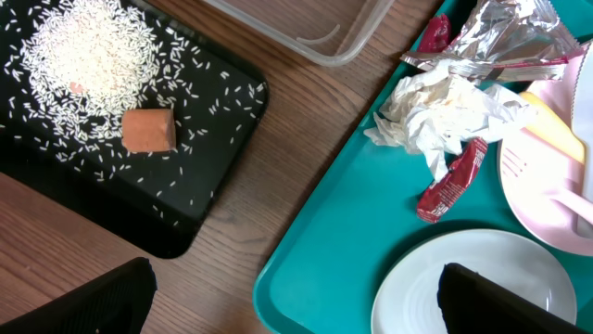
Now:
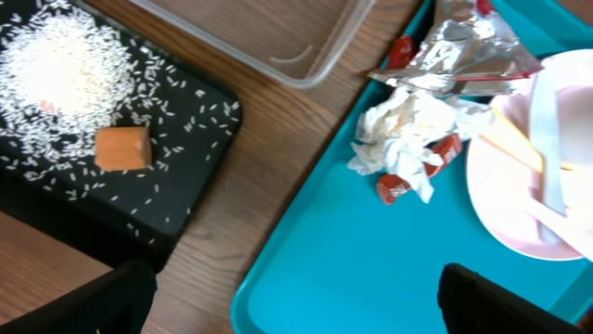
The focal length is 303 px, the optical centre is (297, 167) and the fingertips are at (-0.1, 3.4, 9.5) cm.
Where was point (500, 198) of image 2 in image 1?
[535, 190]
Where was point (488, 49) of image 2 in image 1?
[527, 30]
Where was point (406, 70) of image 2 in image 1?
[440, 54]
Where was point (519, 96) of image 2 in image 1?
[559, 81]
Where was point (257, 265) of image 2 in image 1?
[278, 251]
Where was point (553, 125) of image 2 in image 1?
out of view
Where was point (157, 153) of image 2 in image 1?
[182, 136]
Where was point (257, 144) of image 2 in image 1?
[281, 127]
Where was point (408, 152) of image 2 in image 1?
[431, 127]
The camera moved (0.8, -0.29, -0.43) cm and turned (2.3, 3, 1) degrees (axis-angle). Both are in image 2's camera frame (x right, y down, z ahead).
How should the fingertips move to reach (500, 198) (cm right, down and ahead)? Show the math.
Same point in image 1: (535, 190)
Lens distortion: small, but the point shifts too little to triangulate reliably
Depth ≈ 28.0 cm
Right of the camera ≈ 19.1 cm
Down from the camera ≈ 2.9 cm
From the fingertips = (right, down, depth) - fingertips = (19.1, 2.9, 28.0) - (-0.1, 3.4, 9.5) = (19.2, -0.5, 18.5) cm
Between the fingers? no
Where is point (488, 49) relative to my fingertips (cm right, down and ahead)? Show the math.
Same point in image 1: (527, 30)
Lens distortion: small
Without the rotation = (527, 30) rotated by (-2.3, -3, -1) degrees = (497, 45)
Parallax in x = 497 - 488 = 9 px, too small to triangulate
Depth ≈ 23.3 cm
Right of the camera ≈ 14.9 cm
Down from the camera ≈ -9.2 cm
From the fingertips = (right, down, depth) - fingertips = (14.9, -9.2, 23.3) - (-0.1, 3.4, 9.5) = (15.0, -12.6, 13.8) cm
Between the fingers? no
